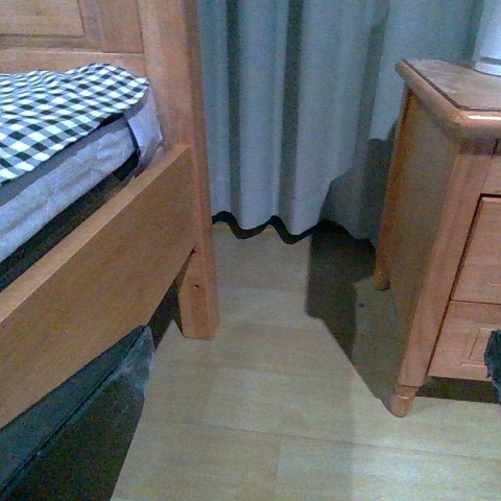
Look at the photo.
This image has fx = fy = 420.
**Operator check: the nightstand @ (436, 209) left or right of TCP?**
Right

**distance gripper fingertips→the checked mattress @ (20, 115) in inches? Spell it out.**
Fifteen inches

